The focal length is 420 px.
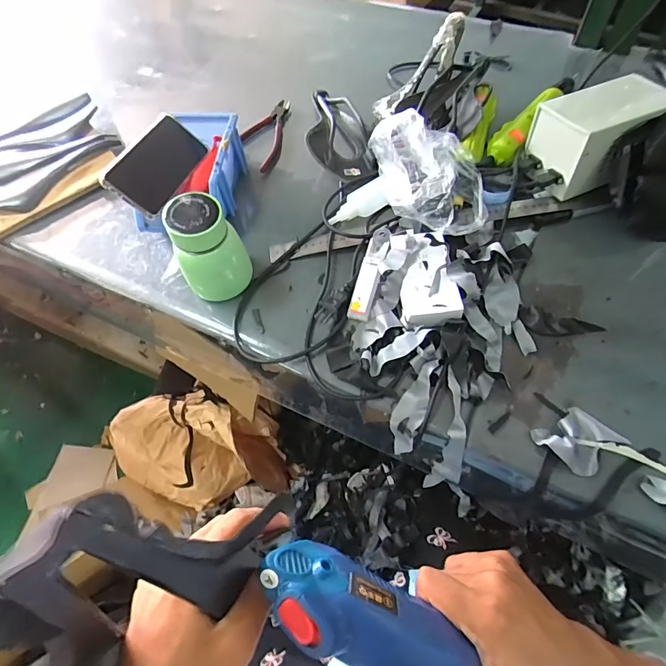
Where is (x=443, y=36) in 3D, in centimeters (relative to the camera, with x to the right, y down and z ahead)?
(17.5, -46.6, 65.9)

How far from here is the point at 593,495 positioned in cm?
40.6

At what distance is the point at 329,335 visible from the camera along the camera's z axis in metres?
0.50

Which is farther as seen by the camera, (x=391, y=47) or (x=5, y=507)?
(x=5, y=507)

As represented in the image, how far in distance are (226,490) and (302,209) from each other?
2.651 ft

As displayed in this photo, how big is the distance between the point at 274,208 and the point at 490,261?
0.37m

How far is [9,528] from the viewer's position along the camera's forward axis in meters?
1.27

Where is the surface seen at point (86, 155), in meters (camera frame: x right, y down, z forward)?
(-0.389, -0.280, 0.662)

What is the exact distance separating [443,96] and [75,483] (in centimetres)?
140.6

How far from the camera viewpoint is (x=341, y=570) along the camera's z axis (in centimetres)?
22.8

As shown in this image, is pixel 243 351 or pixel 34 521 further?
pixel 34 521

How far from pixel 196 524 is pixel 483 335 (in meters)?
1.03

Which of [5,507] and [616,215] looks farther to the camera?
[5,507]

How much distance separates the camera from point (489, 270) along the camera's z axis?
51.9cm

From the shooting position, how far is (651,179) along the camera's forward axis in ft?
1.58

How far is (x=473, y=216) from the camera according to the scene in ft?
1.76

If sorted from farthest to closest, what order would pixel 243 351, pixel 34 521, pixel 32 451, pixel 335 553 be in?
pixel 32 451 → pixel 34 521 → pixel 243 351 → pixel 335 553

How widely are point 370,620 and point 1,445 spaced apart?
62.46 inches

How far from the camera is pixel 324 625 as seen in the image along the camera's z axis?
0.20m

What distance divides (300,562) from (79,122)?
788 mm

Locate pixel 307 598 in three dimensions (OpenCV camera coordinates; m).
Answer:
(-0.013, 0.132, 0.208)

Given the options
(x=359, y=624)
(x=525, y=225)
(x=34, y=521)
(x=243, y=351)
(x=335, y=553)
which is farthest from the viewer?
(x=34, y=521)

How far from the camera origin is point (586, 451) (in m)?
0.43
